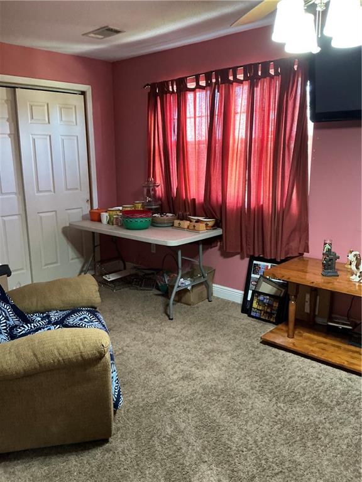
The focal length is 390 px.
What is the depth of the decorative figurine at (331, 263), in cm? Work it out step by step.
Edges: (330, 250), (330, 276)
Actual size: about 19.4 cm
Size in the image = 276 - 250 = 26 px
Depth = focal length * actual size / size in the image = 390 * 19.4 / 26 = 291.0 cm
